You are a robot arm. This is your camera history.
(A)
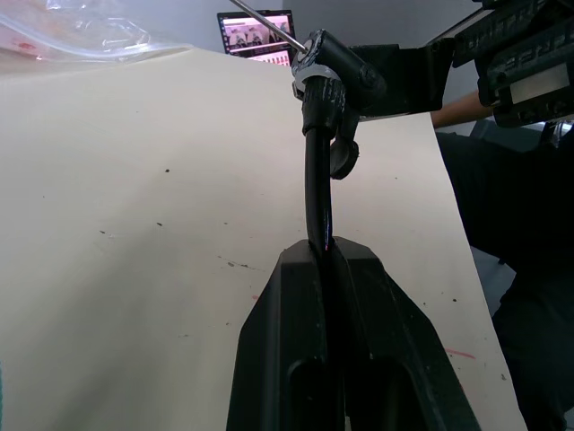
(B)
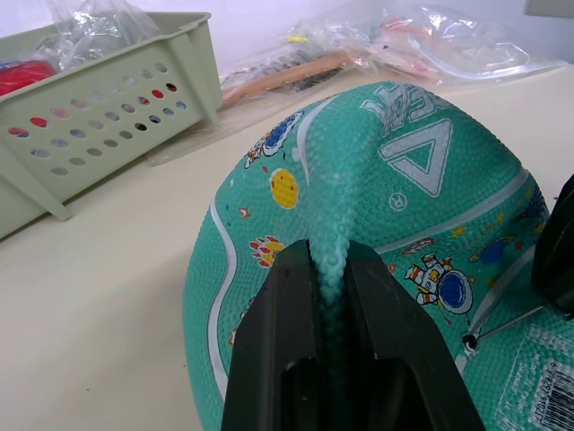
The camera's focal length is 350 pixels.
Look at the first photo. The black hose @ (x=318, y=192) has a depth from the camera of 0.09 metres.
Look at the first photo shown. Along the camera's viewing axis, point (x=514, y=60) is 0.12 metres out.
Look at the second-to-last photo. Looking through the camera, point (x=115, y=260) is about 0.20 metres away.
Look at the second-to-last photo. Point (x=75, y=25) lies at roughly 0.48 metres from the camera.
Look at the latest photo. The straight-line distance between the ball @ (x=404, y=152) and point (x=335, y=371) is 0.08 metres.
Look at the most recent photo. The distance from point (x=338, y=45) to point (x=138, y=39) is 0.30 metres.
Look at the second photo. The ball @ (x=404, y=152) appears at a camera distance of 0.12 metres.
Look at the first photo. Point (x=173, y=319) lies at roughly 0.17 metres from the camera.
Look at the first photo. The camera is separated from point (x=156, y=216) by 0.23 metres.
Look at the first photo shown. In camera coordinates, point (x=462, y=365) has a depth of 0.18 metres.
